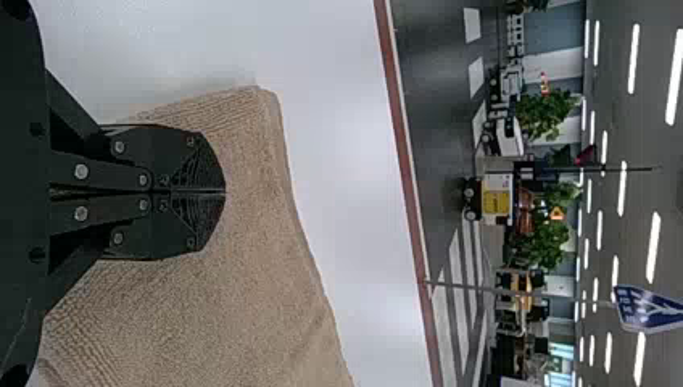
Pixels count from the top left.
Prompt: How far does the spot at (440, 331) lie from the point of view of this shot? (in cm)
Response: Close to 389.4 cm.

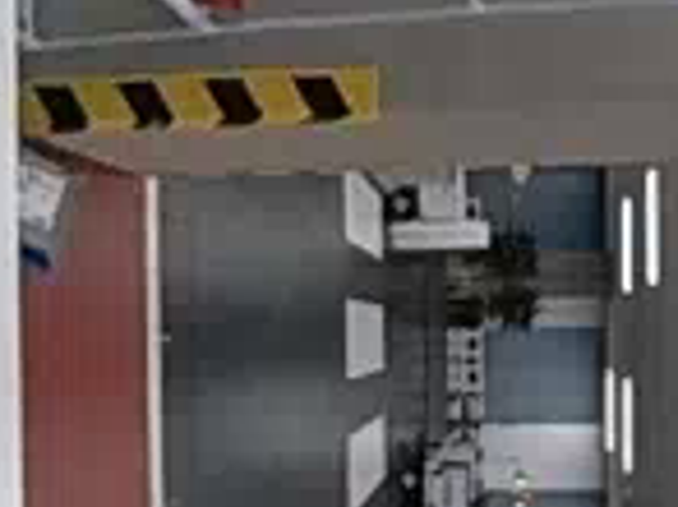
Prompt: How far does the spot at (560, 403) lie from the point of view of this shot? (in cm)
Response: Close to 1105.3 cm.

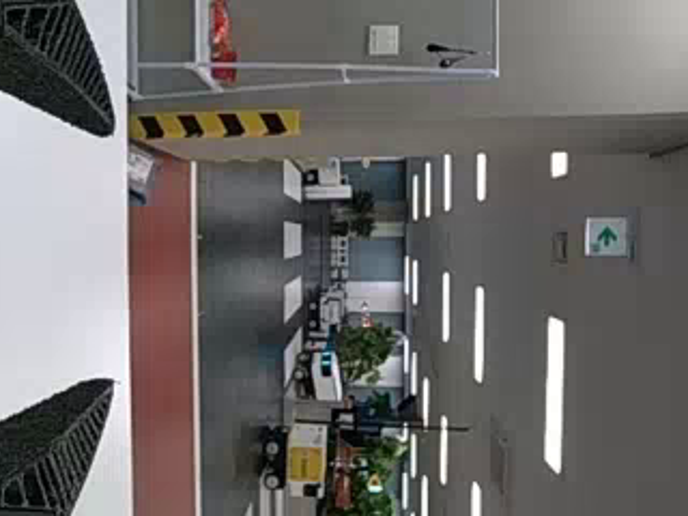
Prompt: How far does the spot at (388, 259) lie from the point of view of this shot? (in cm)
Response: Close to 1142.6 cm.

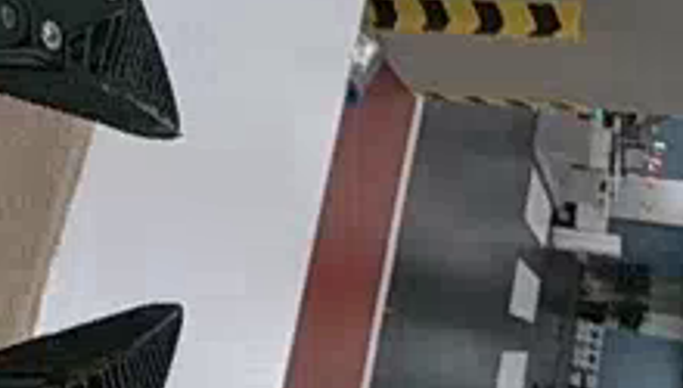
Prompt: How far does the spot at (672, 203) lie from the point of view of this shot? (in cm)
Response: Close to 1298.1 cm.

